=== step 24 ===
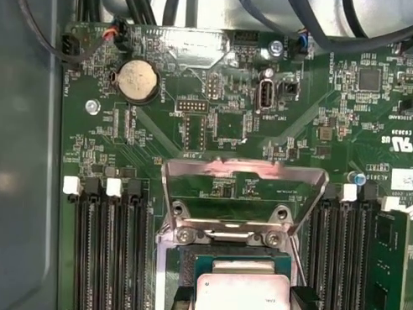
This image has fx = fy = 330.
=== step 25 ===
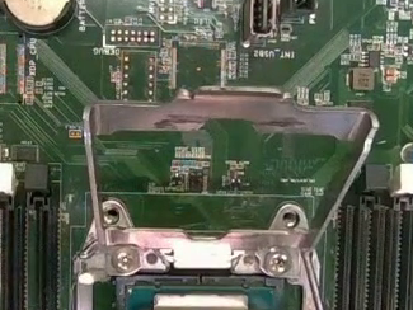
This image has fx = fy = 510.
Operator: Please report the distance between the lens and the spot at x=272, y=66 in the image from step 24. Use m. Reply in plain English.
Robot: The camera's distance to the spot at x=272, y=66 in the image from step 24 comes out to 0.180 m.
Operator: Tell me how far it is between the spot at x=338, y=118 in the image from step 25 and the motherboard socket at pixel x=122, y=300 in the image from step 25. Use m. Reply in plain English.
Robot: Measured in 3D, the distance from the spot at x=338, y=118 in the image from step 25 to the motherboard socket at pixel x=122, y=300 in the image from step 25 is 0.088 m.
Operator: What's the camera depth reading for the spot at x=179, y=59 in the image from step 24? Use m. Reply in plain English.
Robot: In camera coordinates, the spot at x=179, y=59 in the image from step 24 has a depth of 0.180 m.
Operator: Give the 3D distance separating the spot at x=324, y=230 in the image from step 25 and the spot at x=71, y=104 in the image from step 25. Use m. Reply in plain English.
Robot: Straight-line distance, the spot at x=324, y=230 in the image from step 25 to the spot at x=71, y=104 in the image from step 25: 0.089 m.
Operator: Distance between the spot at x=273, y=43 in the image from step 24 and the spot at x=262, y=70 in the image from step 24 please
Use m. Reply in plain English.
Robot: The Euclidean distance from the spot at x=273, y=43 in the image from step 24 to the spot at x=262, y=70 in the image from step 24 measures 0.015 m.
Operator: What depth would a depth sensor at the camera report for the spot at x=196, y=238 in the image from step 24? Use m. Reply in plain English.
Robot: The distance between the lens and the spot at x=196, y=238 in the image from step 24 is 0.174 m.
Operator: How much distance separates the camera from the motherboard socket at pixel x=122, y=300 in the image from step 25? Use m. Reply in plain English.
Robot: The camera is separated from the motherboard socket at pixel x=122, y=300 in the image from step 25 by 0.153 m.
